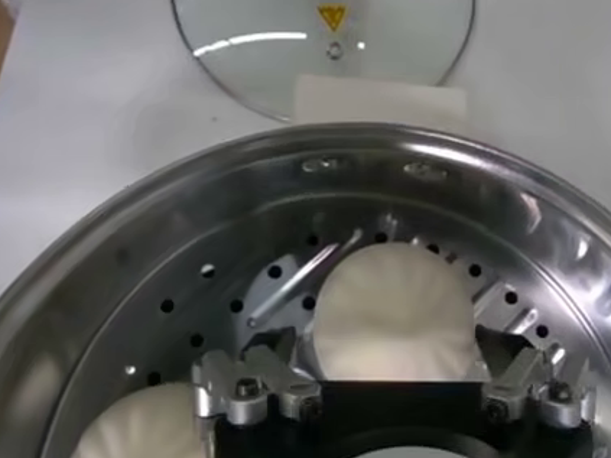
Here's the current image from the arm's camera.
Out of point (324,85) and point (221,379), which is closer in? point (221,379)
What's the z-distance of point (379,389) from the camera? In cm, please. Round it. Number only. 16
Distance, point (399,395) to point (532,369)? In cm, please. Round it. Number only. 5
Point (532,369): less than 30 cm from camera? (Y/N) Y
